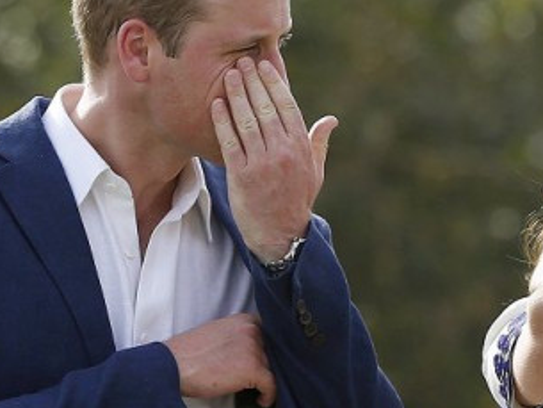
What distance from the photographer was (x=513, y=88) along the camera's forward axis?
31231 millimetres

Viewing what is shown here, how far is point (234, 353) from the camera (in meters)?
8.03

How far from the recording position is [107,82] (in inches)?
327

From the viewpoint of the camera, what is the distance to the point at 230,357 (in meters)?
8.02

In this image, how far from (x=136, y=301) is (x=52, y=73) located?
20.2m

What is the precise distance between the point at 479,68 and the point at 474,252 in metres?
1.32

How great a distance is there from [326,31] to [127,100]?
21.9 m

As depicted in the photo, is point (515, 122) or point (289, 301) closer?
point (289, 301)

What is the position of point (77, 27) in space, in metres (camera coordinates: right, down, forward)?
(-0.33, -0.30, 8.38)

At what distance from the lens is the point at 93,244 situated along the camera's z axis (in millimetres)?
8200

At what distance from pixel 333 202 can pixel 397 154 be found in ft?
4.04

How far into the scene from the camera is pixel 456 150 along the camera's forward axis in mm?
31064

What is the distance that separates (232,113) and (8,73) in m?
21.2

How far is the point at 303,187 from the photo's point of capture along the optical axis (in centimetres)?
801

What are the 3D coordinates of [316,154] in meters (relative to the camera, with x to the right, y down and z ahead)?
(0.07, -0.08, 8.09)

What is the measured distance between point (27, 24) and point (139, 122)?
2088 centimetres

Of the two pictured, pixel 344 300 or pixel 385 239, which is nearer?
pixel 344 300

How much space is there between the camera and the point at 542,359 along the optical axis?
8.03 m

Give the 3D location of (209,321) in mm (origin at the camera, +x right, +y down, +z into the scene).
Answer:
(-105, 198, 8247)

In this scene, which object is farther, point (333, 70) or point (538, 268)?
point (333, 70)

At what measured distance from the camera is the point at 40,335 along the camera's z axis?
26.0 feet
